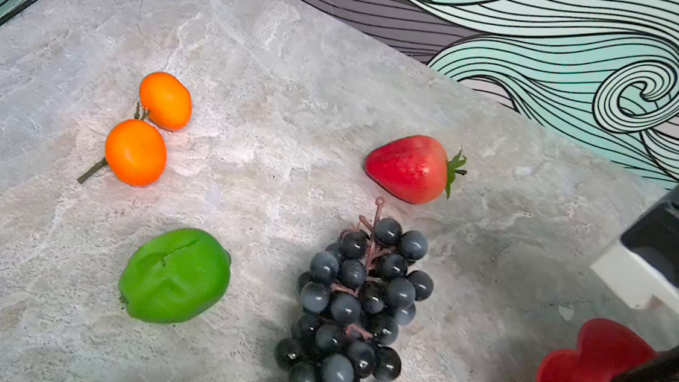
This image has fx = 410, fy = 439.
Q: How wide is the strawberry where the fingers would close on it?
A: It's about 73 millimeters across.
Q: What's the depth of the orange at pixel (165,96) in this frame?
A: Somewhere near 313 millimeters.
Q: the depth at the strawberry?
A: I'd say 359 millimeters.
